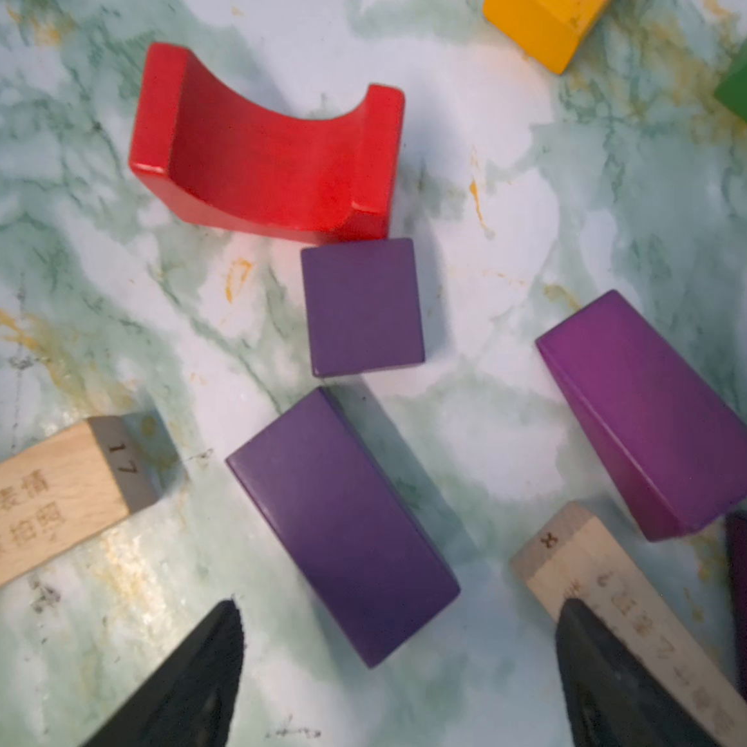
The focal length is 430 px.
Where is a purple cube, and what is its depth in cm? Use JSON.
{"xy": [362, 306], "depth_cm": 11.0}
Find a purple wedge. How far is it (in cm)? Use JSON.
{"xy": [655, 414], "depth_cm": 11.6}
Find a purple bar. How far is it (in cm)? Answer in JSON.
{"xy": [341, 525], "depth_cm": 10.9}
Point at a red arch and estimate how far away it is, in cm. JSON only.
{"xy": [259, 153], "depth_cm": 11.1}
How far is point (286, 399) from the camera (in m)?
0.124
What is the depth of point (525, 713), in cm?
12.5
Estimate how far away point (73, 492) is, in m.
0.104
